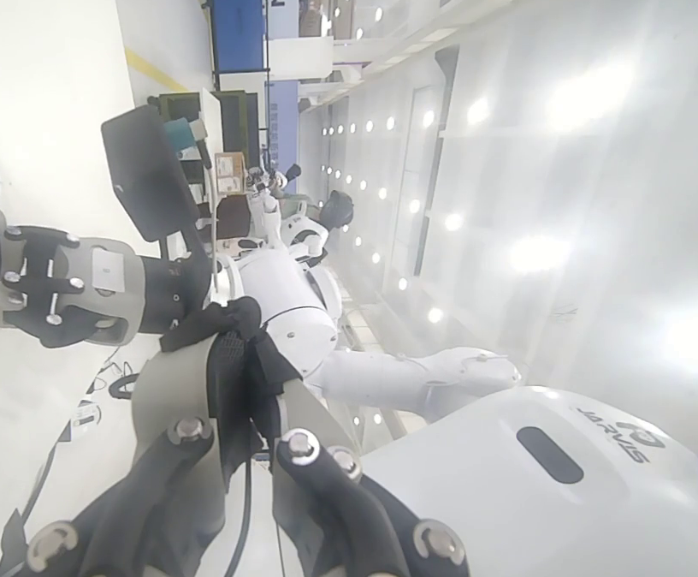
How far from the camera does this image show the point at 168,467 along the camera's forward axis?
0.240ft

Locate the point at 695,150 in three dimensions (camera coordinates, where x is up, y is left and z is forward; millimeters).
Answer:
(955, -2475, 3829)

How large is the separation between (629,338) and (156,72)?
15.231 ft

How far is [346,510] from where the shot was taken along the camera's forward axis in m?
0.072

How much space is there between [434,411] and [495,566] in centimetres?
28.8

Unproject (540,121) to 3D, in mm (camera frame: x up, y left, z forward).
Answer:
(1649, -1833, 4921)

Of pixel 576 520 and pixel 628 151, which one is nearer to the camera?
pixel 576 520

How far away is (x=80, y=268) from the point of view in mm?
206

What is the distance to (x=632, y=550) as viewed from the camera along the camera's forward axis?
32.3 centimetres

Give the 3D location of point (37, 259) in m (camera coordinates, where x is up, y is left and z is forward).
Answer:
(0.018, 0.181, 0.190)

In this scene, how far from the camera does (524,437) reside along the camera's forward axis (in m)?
0.422

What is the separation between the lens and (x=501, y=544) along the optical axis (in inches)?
13.51

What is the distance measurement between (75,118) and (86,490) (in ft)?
5.632

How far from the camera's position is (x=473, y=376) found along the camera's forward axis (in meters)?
0.612

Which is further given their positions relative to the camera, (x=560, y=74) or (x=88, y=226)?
(x=560, y=74)

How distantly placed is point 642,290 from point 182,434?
4622 millimetres

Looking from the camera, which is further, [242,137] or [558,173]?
[558,173]

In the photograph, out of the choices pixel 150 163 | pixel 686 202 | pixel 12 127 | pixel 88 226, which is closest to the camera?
pixel 150 163

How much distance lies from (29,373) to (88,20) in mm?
488

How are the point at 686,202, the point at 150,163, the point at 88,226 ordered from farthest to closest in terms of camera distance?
the point at 686,202, the point at 88,226, the point at 150,163

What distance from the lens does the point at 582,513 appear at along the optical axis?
1.136 feet

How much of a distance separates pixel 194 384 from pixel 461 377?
0.556 meters

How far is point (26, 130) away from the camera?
1.060ft
